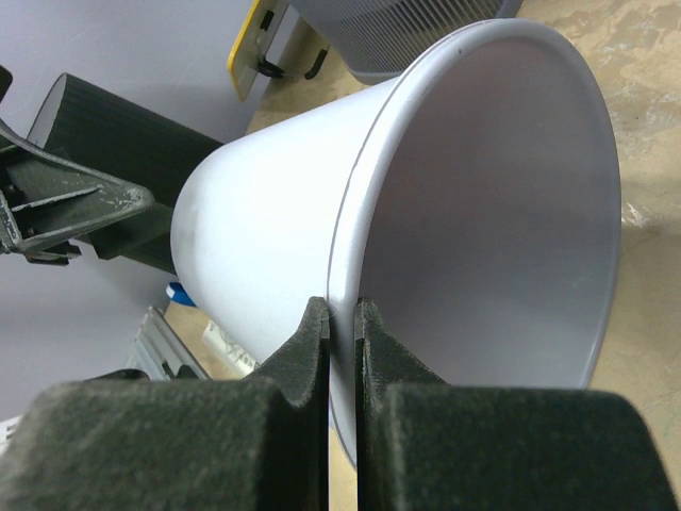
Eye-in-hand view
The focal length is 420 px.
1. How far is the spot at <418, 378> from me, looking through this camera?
It's roughly 3.1 inches from the lens.
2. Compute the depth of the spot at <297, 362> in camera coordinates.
Roughly 3.4 inches.
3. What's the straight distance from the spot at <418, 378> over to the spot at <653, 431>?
Around 10.4 inches.
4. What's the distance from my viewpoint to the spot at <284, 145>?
About 7.3 inches from the camera.
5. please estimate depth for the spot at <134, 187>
10.9 inches or so.
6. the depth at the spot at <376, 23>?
It's about 16.5 inches away.
